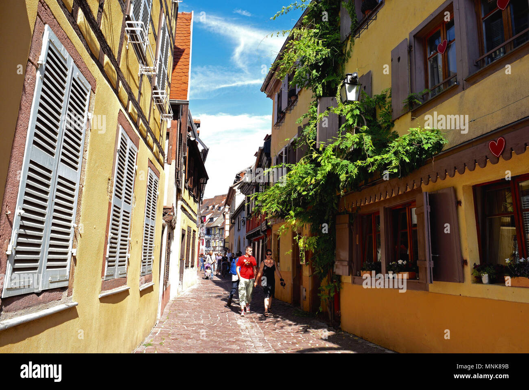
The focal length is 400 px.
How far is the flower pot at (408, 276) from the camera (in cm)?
669.9
